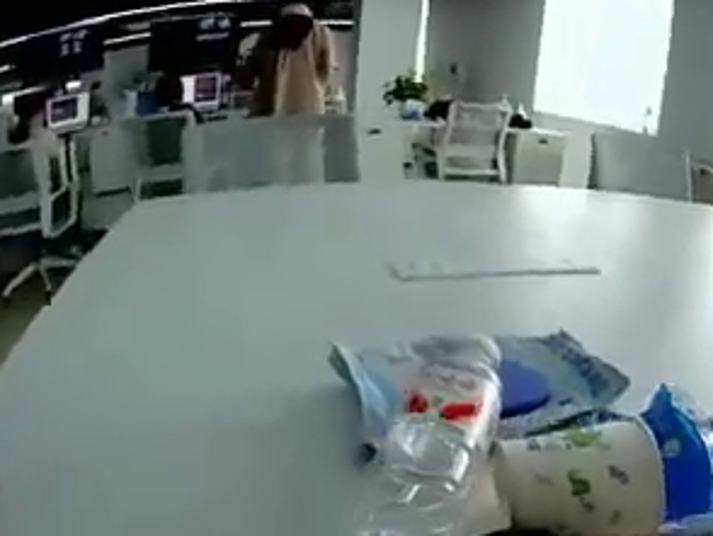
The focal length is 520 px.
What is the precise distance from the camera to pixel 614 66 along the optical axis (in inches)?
134.61

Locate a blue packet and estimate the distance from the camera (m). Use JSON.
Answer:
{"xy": [711, 469], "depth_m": 0.245}

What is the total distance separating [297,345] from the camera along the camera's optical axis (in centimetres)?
45.8

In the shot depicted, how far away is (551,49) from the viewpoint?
4228mm

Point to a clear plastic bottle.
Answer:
[423,452]

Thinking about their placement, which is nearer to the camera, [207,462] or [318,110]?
[207,462]

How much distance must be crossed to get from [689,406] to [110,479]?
1.453 ft

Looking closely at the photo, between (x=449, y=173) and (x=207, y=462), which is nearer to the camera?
(x=207, y=462)

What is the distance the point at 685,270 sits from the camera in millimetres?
705

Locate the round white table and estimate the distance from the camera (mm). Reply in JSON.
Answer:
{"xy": [149, 384], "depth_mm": 400}

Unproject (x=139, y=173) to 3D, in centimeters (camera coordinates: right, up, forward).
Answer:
(-124.8, 58.3, 273.8)

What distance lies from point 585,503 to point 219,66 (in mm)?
3570

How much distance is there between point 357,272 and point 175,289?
222 millimetres

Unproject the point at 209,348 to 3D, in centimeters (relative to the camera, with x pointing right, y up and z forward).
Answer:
(-13.7, -6.8, 45.8)

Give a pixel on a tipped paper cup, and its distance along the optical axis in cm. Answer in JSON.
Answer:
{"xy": [585, 481], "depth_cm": 21.8}

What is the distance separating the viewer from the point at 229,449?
0.323m

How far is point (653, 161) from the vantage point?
1.588 meters

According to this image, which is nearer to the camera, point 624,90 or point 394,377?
point 394,377

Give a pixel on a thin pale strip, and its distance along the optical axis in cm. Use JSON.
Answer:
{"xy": [491, 270], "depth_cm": 64.7}

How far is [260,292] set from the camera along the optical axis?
0.575m

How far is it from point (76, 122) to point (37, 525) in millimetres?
3609

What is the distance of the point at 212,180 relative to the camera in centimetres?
117.8
